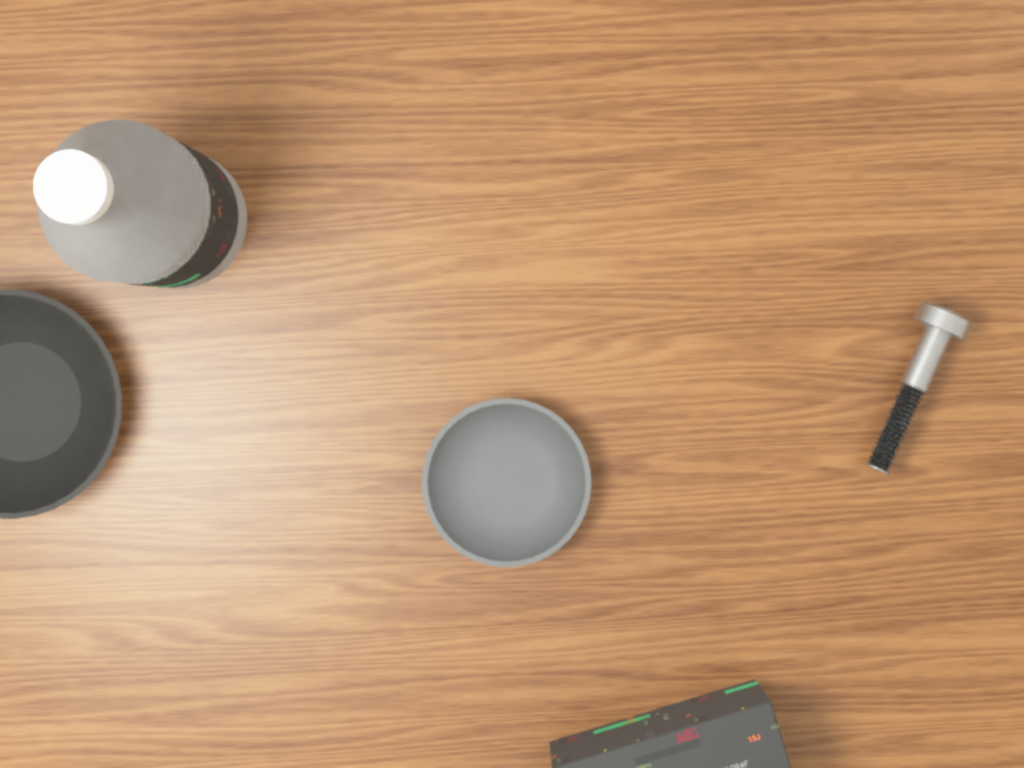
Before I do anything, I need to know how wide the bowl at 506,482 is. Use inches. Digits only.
4

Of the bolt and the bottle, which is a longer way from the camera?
bolt

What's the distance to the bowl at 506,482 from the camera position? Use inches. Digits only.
48

